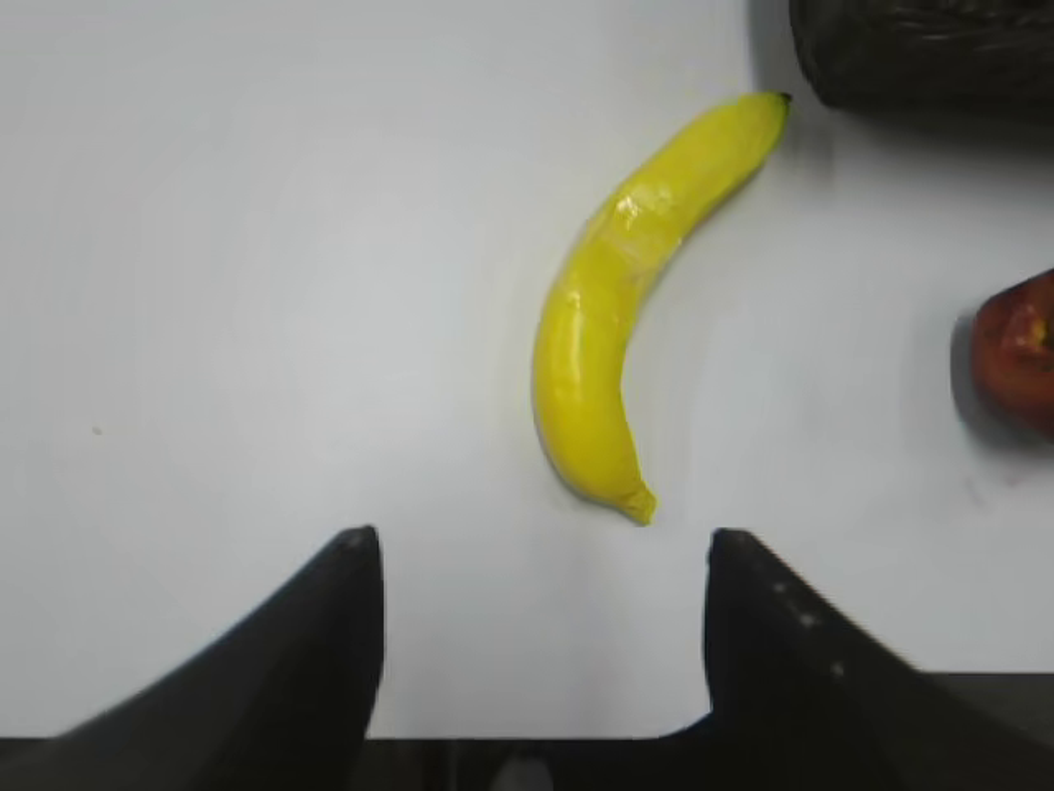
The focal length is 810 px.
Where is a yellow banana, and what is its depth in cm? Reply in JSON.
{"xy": [634, 297], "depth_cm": 29.3}
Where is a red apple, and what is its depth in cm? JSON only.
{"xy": [1013, 350], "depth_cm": 30.1}
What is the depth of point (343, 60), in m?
0.329
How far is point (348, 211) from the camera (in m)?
0.320
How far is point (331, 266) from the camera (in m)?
0.316
